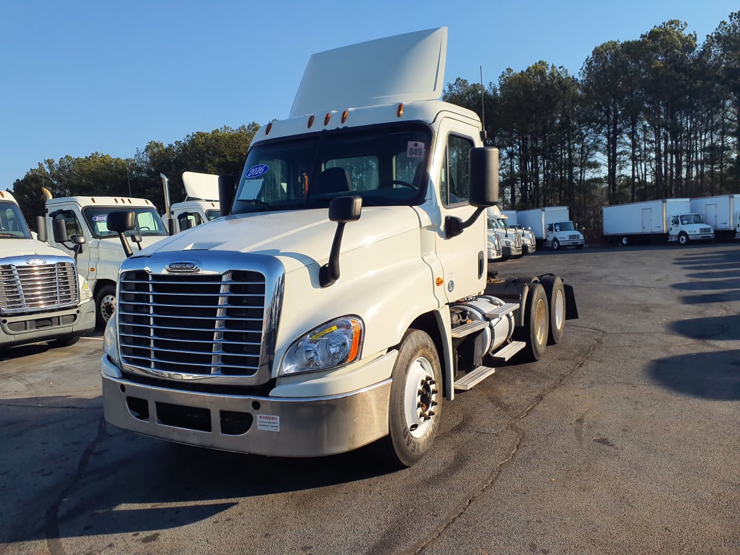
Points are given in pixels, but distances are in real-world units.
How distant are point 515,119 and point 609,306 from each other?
40.8 metres

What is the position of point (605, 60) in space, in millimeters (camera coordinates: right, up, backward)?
(19524, 17988, -46438)

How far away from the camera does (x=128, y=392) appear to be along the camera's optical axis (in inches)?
150

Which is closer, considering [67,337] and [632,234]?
[67,337]

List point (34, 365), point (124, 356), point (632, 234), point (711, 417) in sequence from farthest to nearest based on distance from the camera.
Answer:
point (632, 234)
point (34, 365)
point (711, 417)
point (124, 356)

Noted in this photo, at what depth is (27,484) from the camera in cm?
419

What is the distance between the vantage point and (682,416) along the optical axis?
504 centimetres

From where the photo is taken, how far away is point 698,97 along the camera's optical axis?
4350cm

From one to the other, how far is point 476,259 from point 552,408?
161 cm

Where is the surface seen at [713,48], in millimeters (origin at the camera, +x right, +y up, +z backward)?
(26534, 17681, -43188)

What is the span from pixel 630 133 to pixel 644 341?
1813 inches

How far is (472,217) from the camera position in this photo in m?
4.80

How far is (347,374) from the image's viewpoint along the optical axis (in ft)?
11.1

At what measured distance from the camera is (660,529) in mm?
3193

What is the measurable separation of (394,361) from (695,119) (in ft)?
167

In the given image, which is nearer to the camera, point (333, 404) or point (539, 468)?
point (333, 404)

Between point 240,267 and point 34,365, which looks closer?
point 240,267

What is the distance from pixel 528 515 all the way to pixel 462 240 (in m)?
2.47

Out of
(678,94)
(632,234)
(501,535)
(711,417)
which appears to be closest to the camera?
(501,535)

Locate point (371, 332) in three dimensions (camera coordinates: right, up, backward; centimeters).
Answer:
(1, -34, -352)

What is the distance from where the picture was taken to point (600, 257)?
25219 millimetres

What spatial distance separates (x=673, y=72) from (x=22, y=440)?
50.0 meters

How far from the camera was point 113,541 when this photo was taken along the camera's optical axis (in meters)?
3.33
